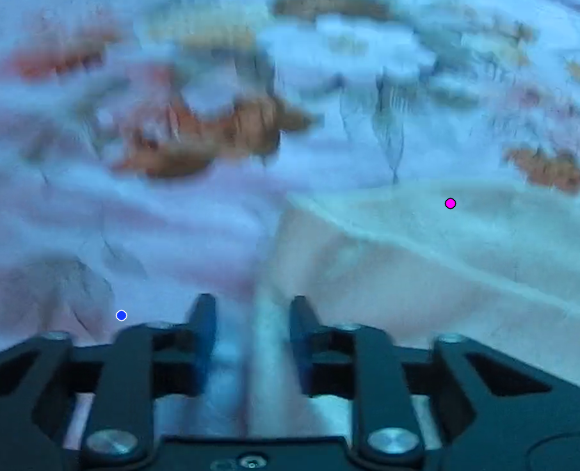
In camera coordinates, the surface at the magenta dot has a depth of 21.8 cm.
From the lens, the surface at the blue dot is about 17.1 cm away.
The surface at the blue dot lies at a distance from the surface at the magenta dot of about 15.4 cm.
